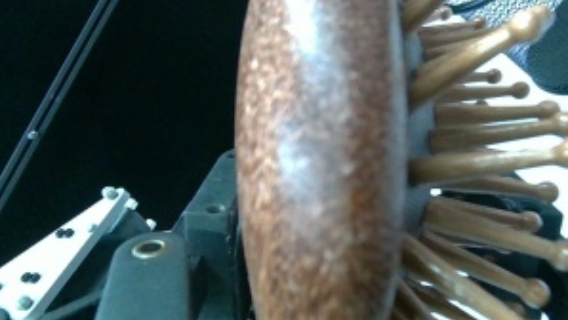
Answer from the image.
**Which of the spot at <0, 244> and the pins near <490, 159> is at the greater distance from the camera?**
the spot at <0, 244>

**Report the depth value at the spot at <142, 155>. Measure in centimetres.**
125.5 centimetres

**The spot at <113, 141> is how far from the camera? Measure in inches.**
47.9 inches

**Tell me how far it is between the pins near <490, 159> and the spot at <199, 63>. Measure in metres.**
1.264 metres

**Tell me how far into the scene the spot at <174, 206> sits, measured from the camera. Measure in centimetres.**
131.8 centimetres

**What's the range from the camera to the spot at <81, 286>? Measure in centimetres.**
18.6 centimetres

